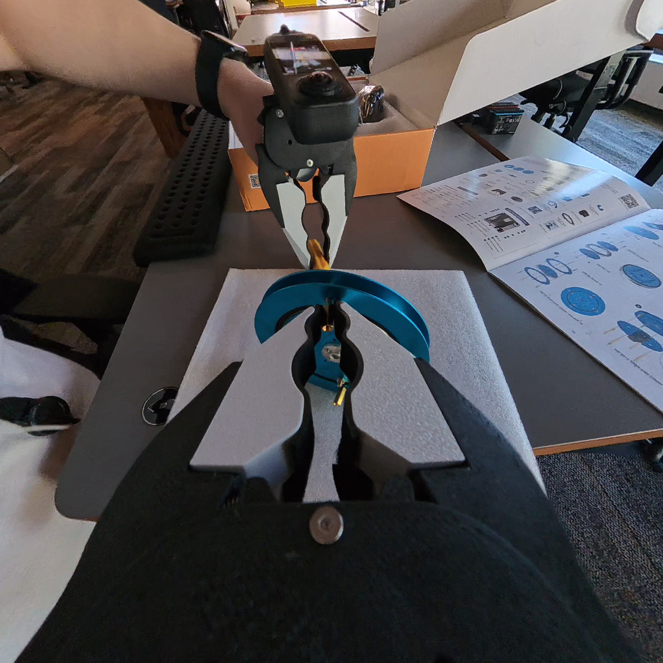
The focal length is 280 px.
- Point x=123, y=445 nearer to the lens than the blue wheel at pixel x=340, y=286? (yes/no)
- no
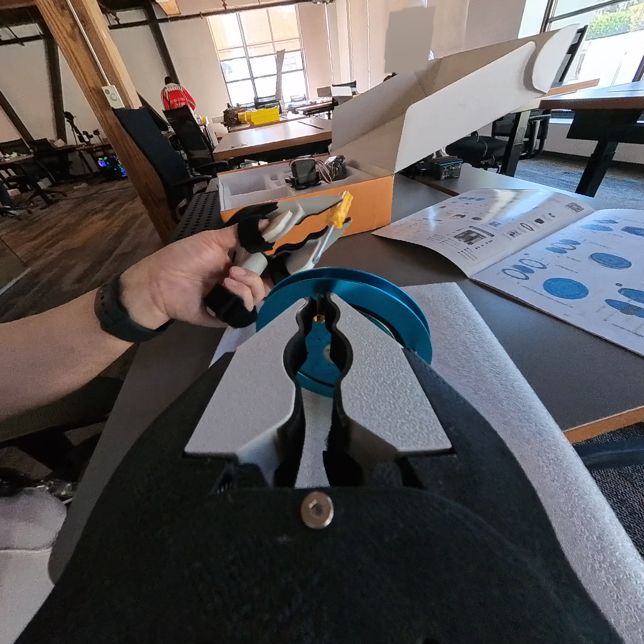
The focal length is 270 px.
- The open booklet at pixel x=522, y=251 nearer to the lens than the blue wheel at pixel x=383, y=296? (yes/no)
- no
